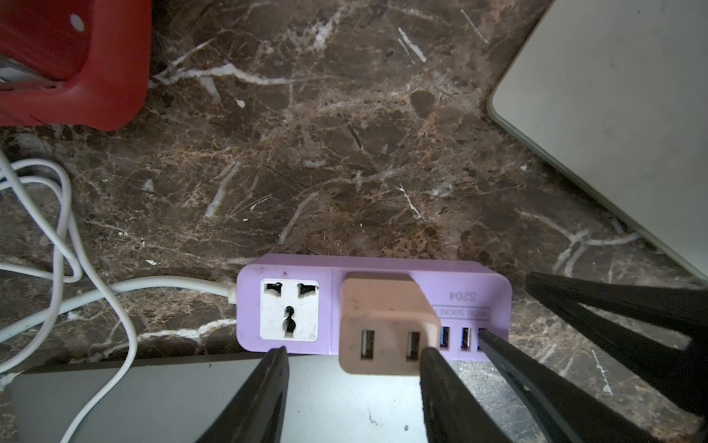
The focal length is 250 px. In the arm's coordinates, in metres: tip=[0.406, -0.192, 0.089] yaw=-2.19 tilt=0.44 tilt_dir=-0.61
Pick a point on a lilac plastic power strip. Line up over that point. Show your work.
Lilac plastic power strip: pixel (329, 268)
Where the gripper would land: (350, 359)
Gap right in the picture ≈ -0.012 m
Gap up in the picture ≈ 0.023 m
Picture right, in the arm's axes = (cos(yaw), sin(yaw)) = (cos(-2.19), sin(-2.19)) = (-0.580, -0.814)
Picture up, in the arm's axes = (-sin(yaw), cos(yaw)) = (0.814, -0.580)
Move = gap right × picture right + gap up × picture up = -0.012 × (-0.580, -0.814) + 0.023 × (0.814, -0.580) = (0.026, -0.004) m
Goal = tip + move = (0.406, -0.192) + (0.026, -0.004) = (0.432, -0.196) m
Distance to move = √(0.026² + (-0.004)²) = 0.026 m
Already lined up (within 0.02 m)? 0.026 ≥ 0.02, so no
